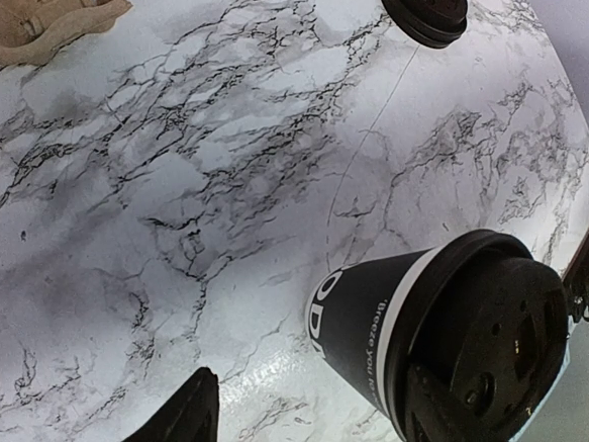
Operator: When the gripper slides sideways to push the black lid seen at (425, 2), which side of the gripper trails, right or left, from the camera's view?
Robot: left
Operator: After turning this image 90 degrees to the right, is the black lid in the bottom or top half?
Robot: bottom
